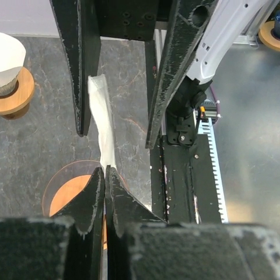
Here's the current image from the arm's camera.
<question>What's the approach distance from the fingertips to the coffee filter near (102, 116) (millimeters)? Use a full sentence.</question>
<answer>The gripper's remaining advance to be level with the coffee filter near (102, 116) is 18 mm.</answer>
